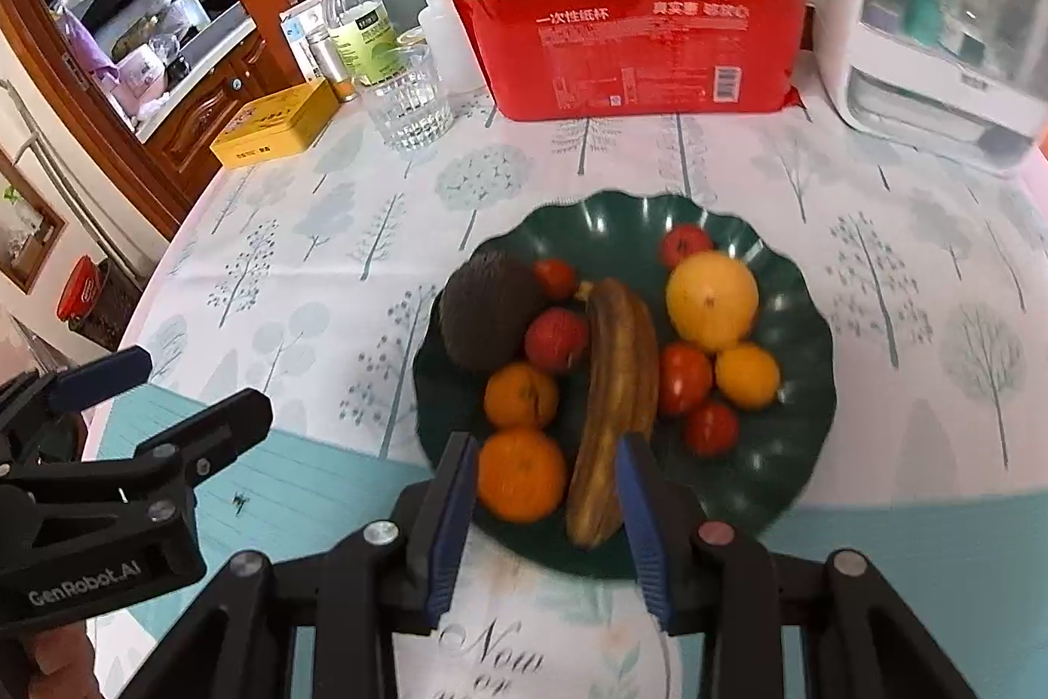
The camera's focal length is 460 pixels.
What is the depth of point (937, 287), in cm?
25.0
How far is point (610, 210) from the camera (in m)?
0.31
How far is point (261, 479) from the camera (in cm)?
27.7
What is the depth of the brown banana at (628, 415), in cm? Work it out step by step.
True size ≈ 3.2 cm
Edge pixels: (587, 411), (653, 418)
Apparent size = √((653 - 587)² + (418 - 411)²) = 66 px
Distance from the camera = focal length · true size / apparent size = 460 · 3.2 / 66 = 22.3 cm
